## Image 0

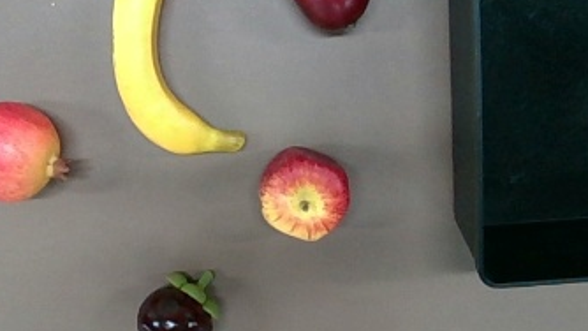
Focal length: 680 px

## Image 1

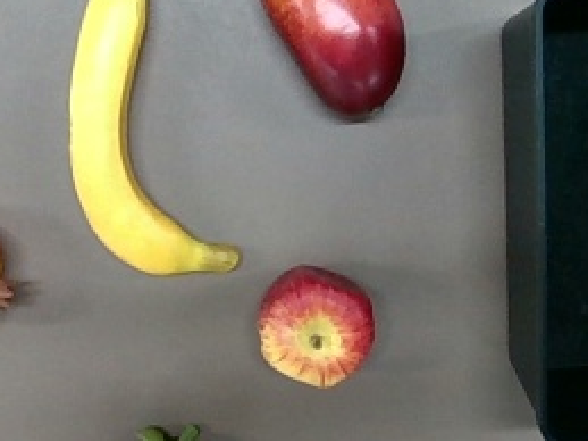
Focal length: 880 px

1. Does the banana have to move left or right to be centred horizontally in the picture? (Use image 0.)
right
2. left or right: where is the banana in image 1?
left
